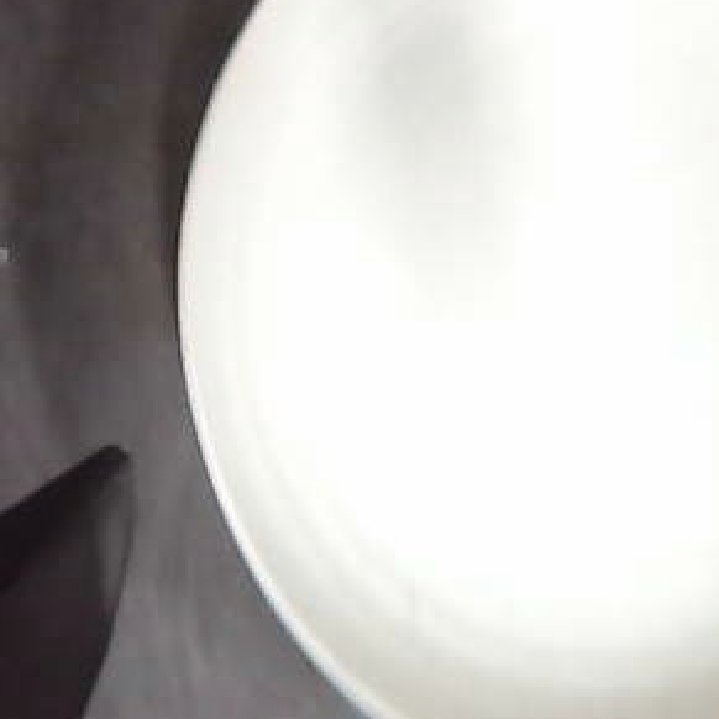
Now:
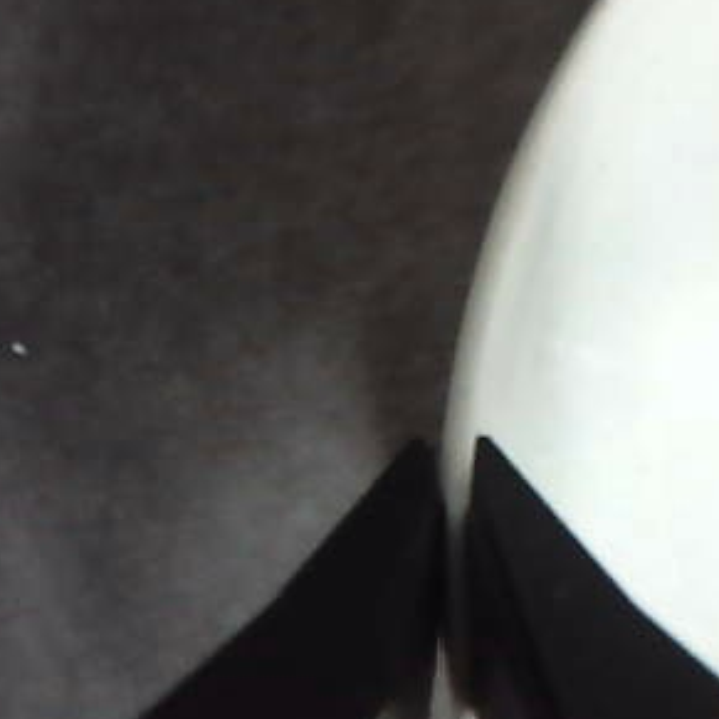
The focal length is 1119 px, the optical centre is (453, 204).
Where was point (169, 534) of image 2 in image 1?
[104, 376]
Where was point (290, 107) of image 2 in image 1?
[166, 101]
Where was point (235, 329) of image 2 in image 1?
[140, 241]
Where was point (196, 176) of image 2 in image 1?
[109, 146]
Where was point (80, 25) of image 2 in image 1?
[33, 58]
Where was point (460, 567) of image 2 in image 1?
on the gripper
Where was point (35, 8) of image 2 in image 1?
[6, 49]
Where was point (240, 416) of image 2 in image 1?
[147, 297]
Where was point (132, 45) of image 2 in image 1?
[65, 68]
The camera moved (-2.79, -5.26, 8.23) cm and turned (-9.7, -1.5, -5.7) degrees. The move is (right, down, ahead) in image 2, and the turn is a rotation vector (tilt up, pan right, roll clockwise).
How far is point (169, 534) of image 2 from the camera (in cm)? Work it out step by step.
Match in image 1: (104, 376)
Lens distortion: small
Without the rotation = (104, 376) rotated by (9.7, 1.5, 5.7) degrees = (133, 152)
Shift in y = 152 - 534 = -382 px
Pixels from centre = 152 - 204 = -52 px
Depth = (focal length * move down - pixels from centre * move ahead) / shift = (1119 * (-5.26) - (-52) * 8.23) / (-382) = (-5885.94 - (-427.96)) / (-382) = -5457.98 / (-382) = 14.3 cm
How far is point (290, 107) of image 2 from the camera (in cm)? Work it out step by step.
Match in image 1: (166, 101)
Lens distortion: small
Without the rotation = (166, 101) rotated by (9.7, 1.5, 5.7) degrees = (210, -121)
Shift in y = -121 - 107 = -228 px
Pixels from centre = -121 - 204 = -325 px
Depth = (focal length * move down - pixels from centre * move ahead) / shift = (1119 * (-5.26) - (-325) * 8.23) / (-228) = (-5885.94 - (-2674.75)) / (-228) = -3211.19 / (-228) = 14.1 cm
